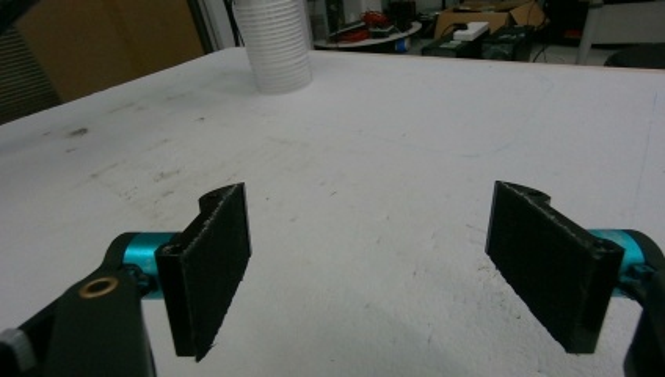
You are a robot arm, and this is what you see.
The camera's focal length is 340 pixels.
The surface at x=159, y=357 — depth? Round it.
0.14 meters, roughly.
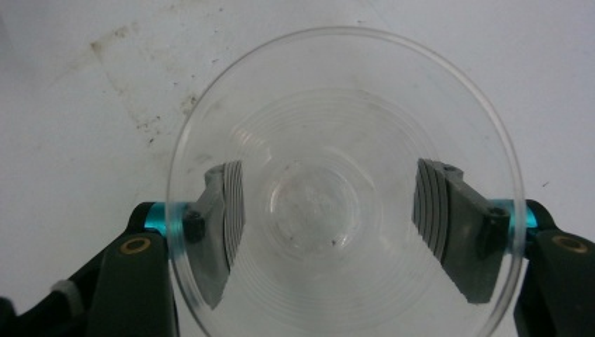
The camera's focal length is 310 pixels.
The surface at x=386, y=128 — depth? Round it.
0.17 meters, roughly.
